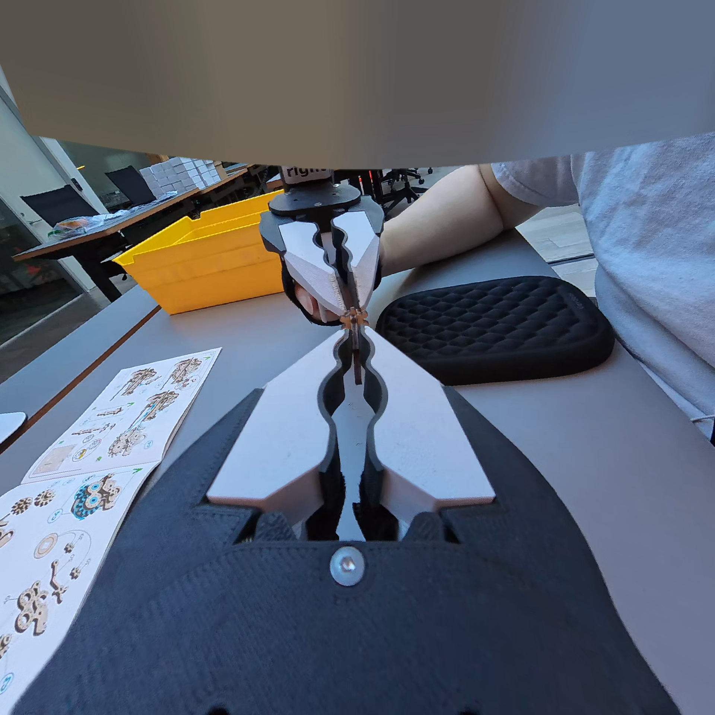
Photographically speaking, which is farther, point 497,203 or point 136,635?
point 497,203

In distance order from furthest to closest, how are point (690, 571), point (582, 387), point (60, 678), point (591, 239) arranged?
point (591, 239), point (582, 387), point (690, 571), point (60, 678)

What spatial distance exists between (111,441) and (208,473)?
11.29 inches

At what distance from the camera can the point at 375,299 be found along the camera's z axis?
1.198ft

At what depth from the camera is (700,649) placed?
110 mm

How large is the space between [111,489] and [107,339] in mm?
349

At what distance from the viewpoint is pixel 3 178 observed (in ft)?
10.892

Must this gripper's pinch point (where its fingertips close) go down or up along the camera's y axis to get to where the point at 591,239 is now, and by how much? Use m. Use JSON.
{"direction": "up", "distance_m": 0.083}

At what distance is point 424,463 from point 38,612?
0.854 feet

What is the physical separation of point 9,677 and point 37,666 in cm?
1.4

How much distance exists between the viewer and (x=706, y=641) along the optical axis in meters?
0.111

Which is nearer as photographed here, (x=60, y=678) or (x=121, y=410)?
(x=60, y=678)

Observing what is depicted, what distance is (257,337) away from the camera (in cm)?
36.4

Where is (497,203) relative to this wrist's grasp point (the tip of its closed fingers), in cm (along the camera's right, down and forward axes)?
(17.1, -17.4, 21.3)

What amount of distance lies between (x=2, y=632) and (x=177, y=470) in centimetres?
23.3

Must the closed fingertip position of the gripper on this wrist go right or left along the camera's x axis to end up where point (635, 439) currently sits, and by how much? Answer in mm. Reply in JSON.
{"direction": "right", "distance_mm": 159}

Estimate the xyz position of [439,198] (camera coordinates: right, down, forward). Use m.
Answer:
(0.100, -0.192, 0.362)

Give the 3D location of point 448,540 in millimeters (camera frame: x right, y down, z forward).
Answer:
(18, 36, 60)

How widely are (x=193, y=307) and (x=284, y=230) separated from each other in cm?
33.8

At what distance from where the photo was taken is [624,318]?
0.729 feet

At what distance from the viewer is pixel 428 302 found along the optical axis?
29.9cm

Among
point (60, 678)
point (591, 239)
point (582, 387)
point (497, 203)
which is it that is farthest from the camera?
point (497, 203)

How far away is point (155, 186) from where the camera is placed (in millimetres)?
2721

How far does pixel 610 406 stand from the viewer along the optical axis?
0.621 ft

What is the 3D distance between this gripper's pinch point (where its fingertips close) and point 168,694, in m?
0.130

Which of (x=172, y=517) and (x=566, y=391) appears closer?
(x=172, y=517)

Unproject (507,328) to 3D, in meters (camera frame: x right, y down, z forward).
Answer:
(0.120, -0.023, 0.241)
